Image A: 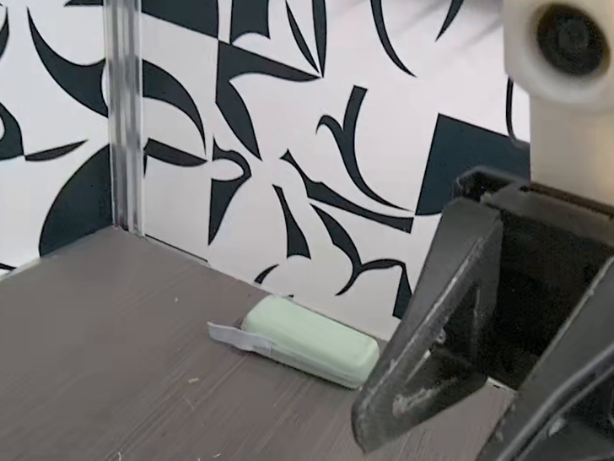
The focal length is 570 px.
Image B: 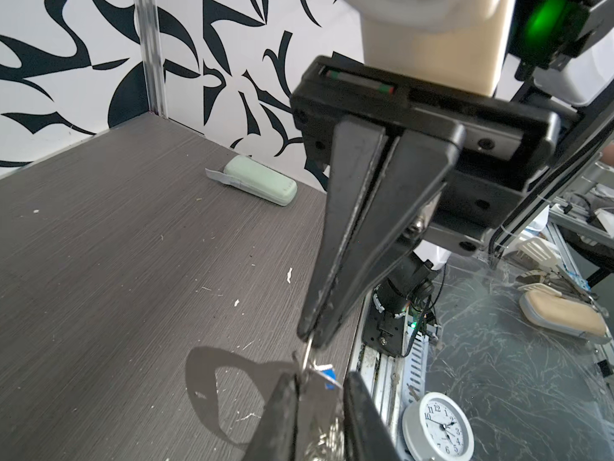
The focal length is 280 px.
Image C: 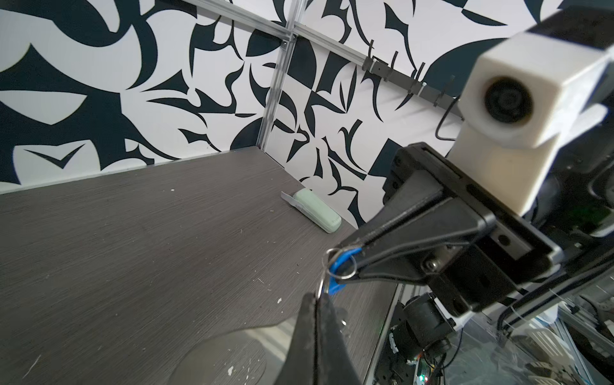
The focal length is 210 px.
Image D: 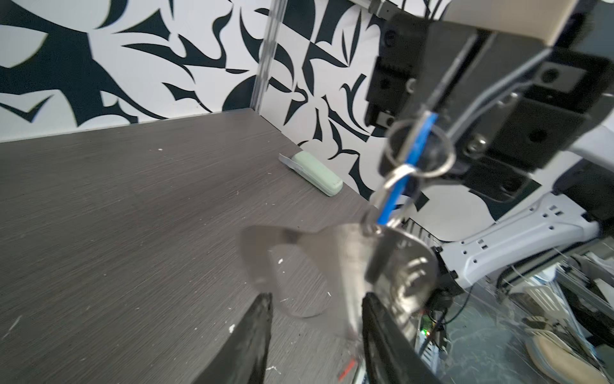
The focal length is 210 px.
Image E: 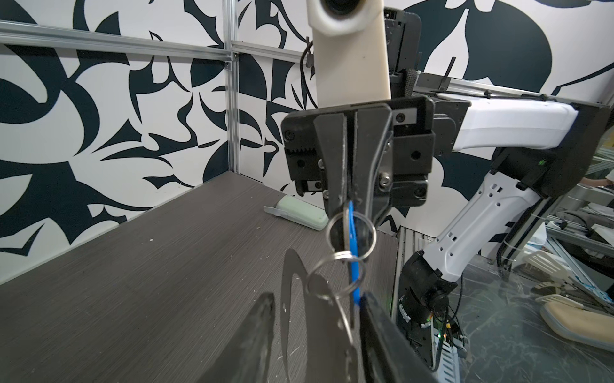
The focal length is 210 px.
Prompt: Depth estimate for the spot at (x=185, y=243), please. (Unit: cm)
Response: 56.1 centimeters

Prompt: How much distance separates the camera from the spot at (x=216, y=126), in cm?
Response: 83.3 centimeters

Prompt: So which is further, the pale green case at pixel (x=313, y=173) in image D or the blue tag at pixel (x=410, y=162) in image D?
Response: the pale green case

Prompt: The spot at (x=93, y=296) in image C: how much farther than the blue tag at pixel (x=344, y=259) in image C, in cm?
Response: 23.1 centimeters

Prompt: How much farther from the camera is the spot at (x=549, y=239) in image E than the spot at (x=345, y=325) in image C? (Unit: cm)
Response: 35.1 centimeters

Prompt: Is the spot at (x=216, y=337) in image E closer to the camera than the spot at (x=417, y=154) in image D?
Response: no

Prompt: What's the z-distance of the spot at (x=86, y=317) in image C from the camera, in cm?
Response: 32.3 centimeters

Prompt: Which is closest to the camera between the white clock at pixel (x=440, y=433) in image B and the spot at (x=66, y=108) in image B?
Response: the white clock at pixel (x=440, y=433) in image B

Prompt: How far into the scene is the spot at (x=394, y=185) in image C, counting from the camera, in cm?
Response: 17.6 centimeters

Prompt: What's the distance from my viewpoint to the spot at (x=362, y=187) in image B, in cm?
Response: 9.9 centimeters

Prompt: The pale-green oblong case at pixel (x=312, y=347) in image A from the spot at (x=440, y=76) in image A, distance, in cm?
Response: 34.8 centimeters

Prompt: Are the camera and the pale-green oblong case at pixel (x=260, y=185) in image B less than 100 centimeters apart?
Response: yes

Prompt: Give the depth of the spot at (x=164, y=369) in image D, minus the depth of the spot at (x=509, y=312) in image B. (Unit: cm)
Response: -33.8 centimeters

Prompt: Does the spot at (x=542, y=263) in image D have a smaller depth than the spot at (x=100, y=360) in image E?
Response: no

